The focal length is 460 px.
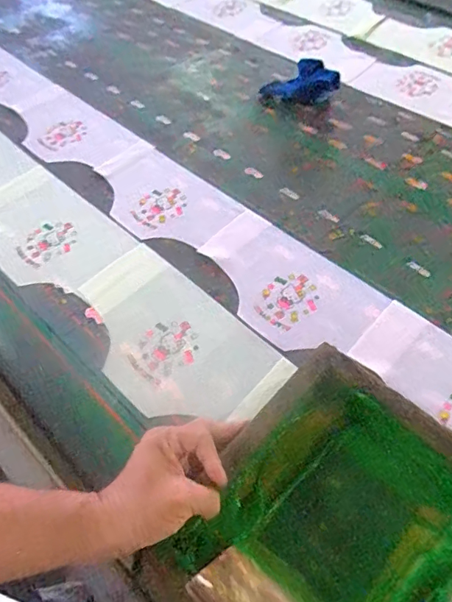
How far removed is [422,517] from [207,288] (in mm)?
364

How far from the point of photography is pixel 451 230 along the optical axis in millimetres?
688

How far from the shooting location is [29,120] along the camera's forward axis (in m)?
0.93

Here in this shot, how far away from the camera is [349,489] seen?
48.2cm

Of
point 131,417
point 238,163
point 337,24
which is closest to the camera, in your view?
point 131,417

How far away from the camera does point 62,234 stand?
71.1cm

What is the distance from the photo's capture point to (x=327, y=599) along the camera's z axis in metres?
0.43

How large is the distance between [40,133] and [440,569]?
36.31 inches

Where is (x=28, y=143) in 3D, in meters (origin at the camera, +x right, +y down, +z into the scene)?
(-0.365, -0.292, 0.856)

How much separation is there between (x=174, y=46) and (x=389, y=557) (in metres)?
1.04

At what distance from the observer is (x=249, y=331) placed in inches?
23.60

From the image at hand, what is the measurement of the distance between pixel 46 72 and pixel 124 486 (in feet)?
3.23

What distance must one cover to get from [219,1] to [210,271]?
3.208 ft

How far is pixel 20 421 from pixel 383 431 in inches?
16.49

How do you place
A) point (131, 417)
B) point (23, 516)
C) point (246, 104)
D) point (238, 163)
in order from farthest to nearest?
point (246, 104) > point (238, 163) > point (131, 417) > point (23, 516)

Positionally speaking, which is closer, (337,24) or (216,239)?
(216,239)

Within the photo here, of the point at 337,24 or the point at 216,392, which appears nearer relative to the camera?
the point at 216,392

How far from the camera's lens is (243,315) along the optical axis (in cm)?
61.5

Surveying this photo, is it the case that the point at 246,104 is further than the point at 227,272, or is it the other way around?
the point at 246,104

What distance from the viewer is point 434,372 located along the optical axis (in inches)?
21.80

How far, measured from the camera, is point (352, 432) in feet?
1.64

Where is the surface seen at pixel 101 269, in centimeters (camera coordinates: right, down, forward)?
(-17.8, -4.5, 66.4)

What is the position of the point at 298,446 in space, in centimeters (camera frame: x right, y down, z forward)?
(7.8, 15.6, 49.7)
